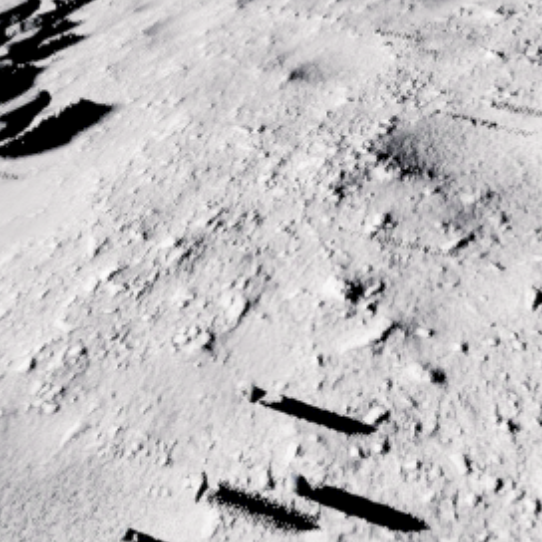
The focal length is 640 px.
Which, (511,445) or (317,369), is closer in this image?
(511,445)

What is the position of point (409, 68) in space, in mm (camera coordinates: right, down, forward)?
(717, -1092, 3463)

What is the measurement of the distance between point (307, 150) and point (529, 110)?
943mm

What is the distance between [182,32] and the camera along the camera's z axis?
18.3ft

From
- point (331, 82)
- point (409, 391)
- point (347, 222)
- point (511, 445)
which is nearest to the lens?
point (511, 445)

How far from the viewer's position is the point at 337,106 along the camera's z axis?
3375 mm

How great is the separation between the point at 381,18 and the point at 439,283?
2728 millimetres

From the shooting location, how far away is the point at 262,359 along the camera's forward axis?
206 cm

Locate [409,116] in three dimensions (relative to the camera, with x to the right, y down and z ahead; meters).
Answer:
(0.62, -0.73, 3.04)

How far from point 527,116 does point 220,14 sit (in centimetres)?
369

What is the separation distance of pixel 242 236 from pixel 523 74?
1.50 metres

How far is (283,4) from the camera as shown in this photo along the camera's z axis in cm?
521

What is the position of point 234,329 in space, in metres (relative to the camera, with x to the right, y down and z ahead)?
(-0.14, 0.19, 2.21)

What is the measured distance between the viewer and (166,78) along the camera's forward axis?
470 cm

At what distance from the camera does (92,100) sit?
4.87m

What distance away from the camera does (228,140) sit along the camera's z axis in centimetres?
348

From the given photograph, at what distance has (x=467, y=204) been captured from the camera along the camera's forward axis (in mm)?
2378

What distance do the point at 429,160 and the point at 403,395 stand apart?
122cm

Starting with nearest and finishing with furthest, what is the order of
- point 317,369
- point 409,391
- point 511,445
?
1. point 511,445
2. point 409,391
3. point 317,369

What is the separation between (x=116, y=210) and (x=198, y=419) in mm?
1615

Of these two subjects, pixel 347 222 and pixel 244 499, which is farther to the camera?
pixel 347 222

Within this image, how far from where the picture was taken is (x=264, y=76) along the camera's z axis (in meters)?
4.09

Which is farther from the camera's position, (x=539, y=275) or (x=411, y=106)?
(x=411, y=106)
